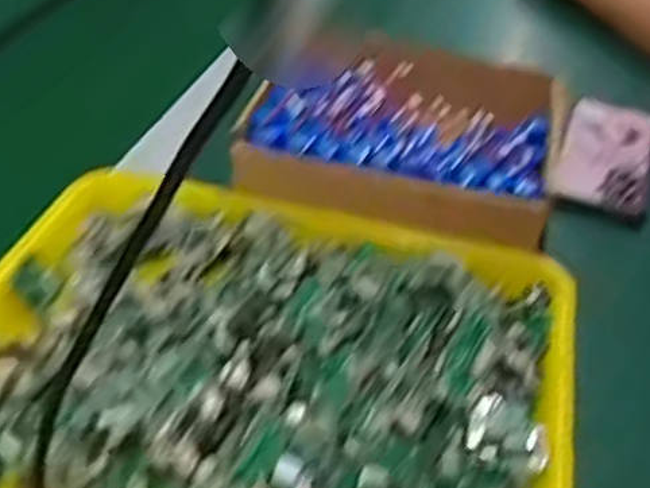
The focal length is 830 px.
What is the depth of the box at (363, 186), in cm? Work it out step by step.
Opposite edges: (235, 136), (549, 200)
Physical size ≈ 23.5 cm
Apparent size = √((549 - 235)² + (200 - 136)²) = 320 px
Distance from the camera = focal length · physical size / apparent size = 830 · 23.5 / 320 = 61.0 cm
